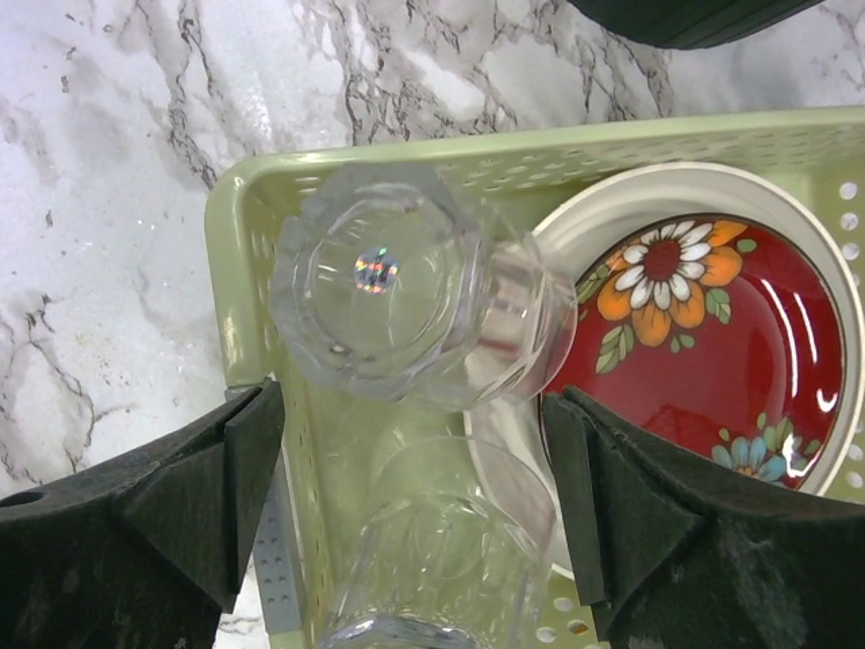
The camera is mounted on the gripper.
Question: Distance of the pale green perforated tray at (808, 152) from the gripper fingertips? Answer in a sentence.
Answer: I estimate 208 mm.

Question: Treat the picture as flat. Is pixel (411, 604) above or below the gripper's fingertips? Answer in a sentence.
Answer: In the picture, pixel (411, 604) is below the gripper's fingertips.

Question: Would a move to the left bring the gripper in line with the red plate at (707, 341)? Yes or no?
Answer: No

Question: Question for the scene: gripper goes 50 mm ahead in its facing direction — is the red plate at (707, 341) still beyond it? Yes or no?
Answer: Yes

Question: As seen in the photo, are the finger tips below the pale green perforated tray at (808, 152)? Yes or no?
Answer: Yes.

